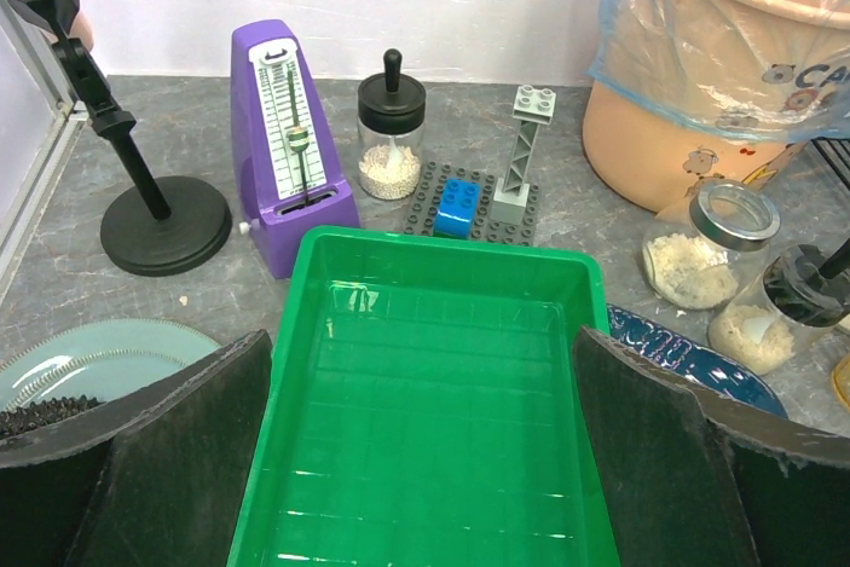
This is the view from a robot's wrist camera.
Input: On the screen, which way vertically is the cap located at column 733, row 215 from the black lid located at column 391, row 92? Up or down?
Output: down
Input: To drag the black lid located at column 391, row 92 across to the tray located at column 423, row 467, does it go up or down in the image?
Output: down
Input: In which horizontal direction must the cap located at column 733, row 215 be translated to be centred in the frame?
Output: left
Input: is the cap located at column 733, row 215 left or right of the black lid located at column 391, row 92 in this picture?
Output: right
